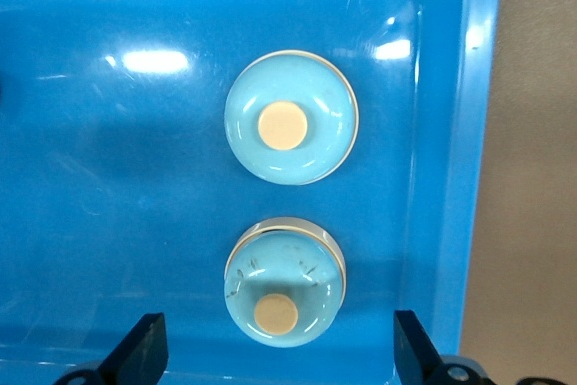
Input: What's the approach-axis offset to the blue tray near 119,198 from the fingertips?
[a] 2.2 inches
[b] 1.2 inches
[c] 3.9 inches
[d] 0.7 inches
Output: [a] 2.2 inches
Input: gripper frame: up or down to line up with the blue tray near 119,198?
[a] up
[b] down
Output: [a] up
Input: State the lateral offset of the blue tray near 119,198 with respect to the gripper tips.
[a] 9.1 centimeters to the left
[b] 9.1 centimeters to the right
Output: [a] 9.1 centimeters to the left
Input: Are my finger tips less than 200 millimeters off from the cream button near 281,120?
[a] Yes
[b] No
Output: [a] Yes
